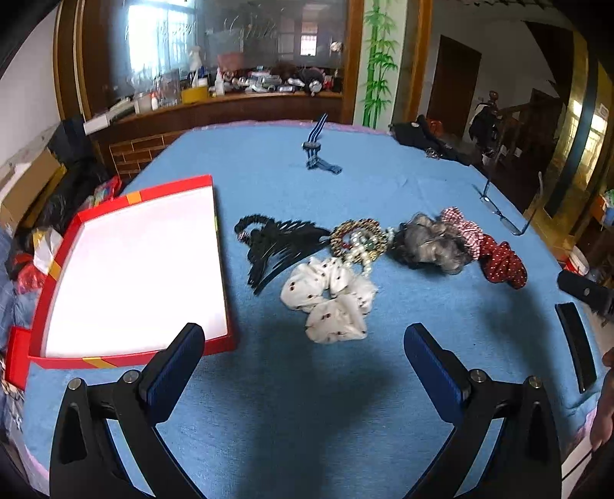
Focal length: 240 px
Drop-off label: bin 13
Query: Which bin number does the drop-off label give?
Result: The label gives bin 13.
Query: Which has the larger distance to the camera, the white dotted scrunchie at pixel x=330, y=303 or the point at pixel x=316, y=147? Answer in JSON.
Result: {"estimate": "point at pixel x=316, y=147"}
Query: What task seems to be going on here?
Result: The robot seems to be getting ready to pick up the small accessories, perhaps to sort them into the tray.
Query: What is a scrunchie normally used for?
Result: Tying back hair
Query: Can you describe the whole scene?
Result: A table with a blue cover holds a loose row of hair accessories and a shallow white tray with a red rim. Two black gripper arms reach in from the bottom of the view. Behind the table there is a cluttered wooden ledge, and a green bamboo design decorates a pale panel.
